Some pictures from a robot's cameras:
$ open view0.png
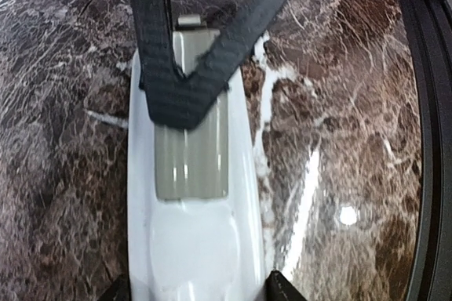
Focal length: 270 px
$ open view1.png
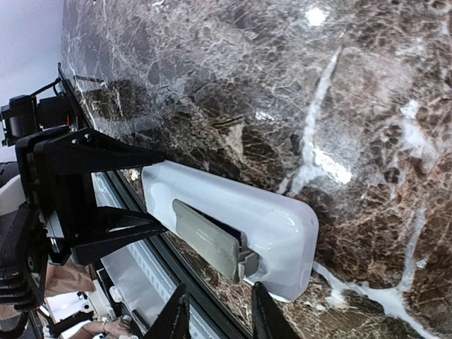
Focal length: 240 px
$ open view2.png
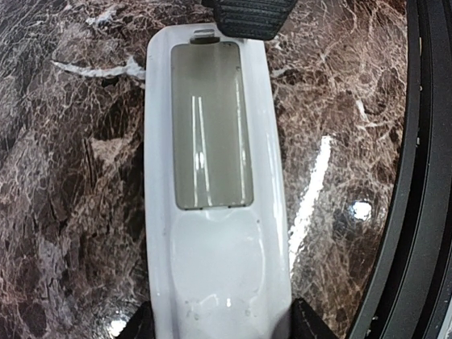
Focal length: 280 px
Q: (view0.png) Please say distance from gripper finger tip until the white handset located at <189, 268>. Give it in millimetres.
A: 18 millimeters
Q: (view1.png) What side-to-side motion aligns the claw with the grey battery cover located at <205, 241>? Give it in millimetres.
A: left by 7 millimeters
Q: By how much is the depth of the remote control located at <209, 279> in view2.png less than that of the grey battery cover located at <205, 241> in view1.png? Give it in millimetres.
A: 30 millimeters
